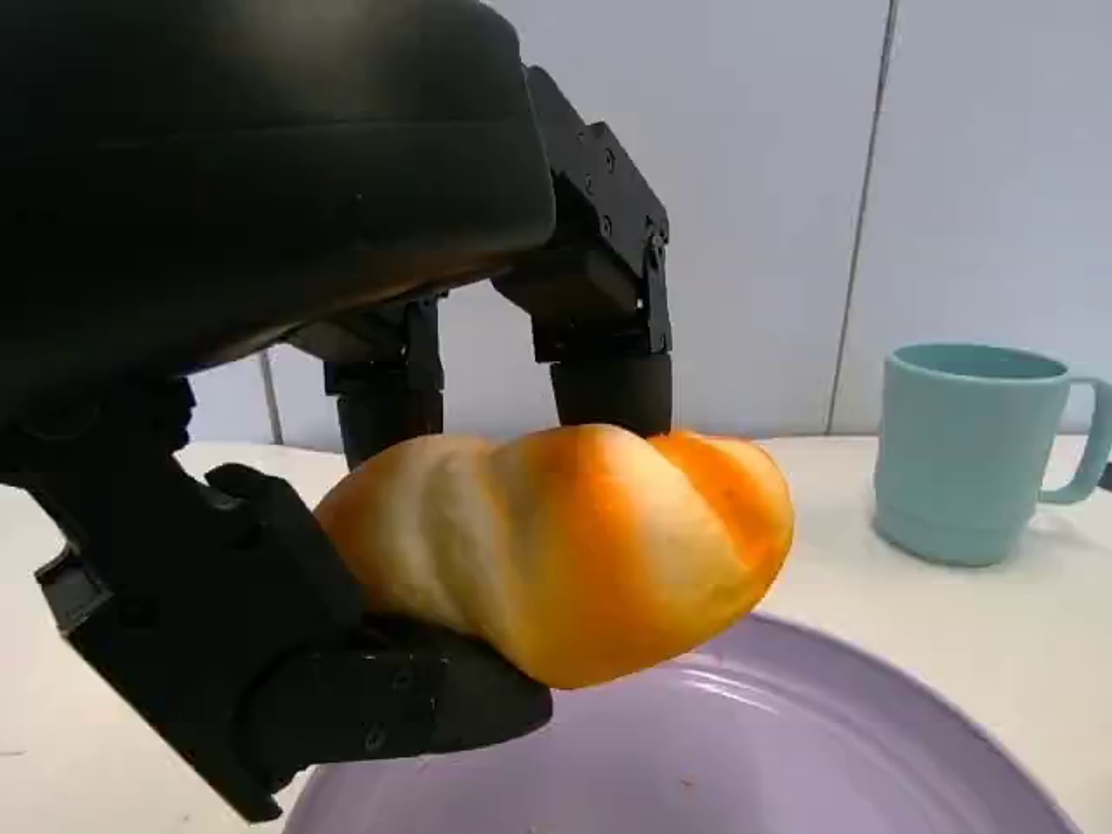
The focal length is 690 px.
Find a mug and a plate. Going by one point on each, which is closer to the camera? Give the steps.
Mug: at (970, 416), depth ≈ 31.7 cm
Plate: at (774, 730), depth ≈ 23.0 cm
Depths: 23.0 < 31.7
Answer: plate
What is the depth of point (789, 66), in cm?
40.9
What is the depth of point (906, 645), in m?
0.291
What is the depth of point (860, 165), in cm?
43.6
